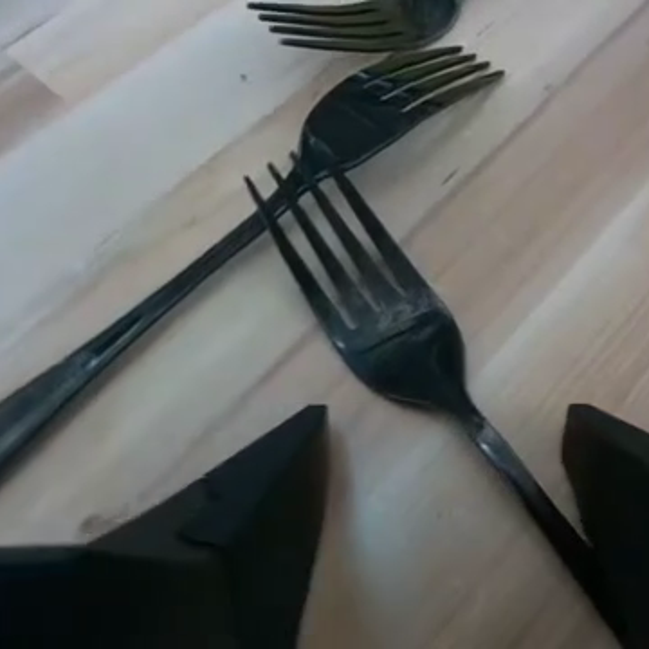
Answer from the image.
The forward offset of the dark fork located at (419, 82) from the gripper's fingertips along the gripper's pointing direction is 4.4 centimetres.
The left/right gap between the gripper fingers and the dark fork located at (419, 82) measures 0.5 centimetres to the left.
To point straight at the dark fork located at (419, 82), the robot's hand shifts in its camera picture up.
